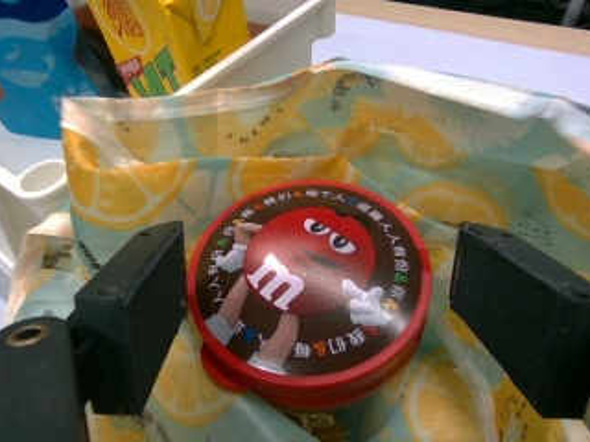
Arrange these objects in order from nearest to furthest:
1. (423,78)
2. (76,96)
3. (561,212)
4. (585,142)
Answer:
(585,142) → (423,78) → (561,212) → (76,96)

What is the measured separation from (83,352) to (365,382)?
0.061 metres

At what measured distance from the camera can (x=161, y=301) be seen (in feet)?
0.244

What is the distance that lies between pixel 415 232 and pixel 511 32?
0.326m

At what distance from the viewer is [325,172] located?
14.2cm

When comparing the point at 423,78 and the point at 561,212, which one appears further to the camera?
the point at 561,212

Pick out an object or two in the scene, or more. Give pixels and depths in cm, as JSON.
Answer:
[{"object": "round red candy tub", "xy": [308, 286], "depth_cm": 10.1}]

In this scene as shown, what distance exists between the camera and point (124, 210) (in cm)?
11.1

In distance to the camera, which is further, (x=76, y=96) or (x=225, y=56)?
(x=76, y=96)

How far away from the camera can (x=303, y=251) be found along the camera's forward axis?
108mm

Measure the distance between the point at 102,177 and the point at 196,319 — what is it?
0.046m

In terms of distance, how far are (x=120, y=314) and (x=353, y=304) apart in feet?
0.181

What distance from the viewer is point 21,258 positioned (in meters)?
0.124

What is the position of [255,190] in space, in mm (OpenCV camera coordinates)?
(-13, -10, 126)

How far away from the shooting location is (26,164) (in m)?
0.269

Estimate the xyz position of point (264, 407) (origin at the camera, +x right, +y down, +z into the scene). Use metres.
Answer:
(-0.007, 0.044, 0.093)

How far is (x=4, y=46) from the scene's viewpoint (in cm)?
22.9

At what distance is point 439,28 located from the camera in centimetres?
35.5
